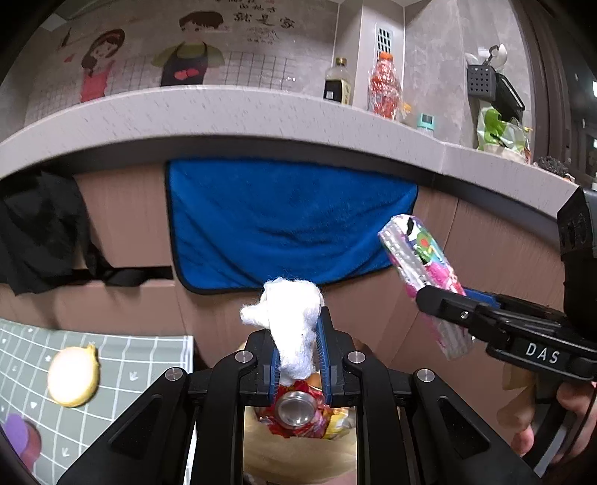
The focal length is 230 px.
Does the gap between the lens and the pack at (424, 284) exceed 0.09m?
Yes
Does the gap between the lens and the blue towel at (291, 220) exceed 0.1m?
Yes
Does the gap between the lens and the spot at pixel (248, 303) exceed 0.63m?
No
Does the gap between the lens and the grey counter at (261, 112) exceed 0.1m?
Yes
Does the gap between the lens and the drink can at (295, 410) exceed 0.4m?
No
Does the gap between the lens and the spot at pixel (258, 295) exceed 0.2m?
Yes
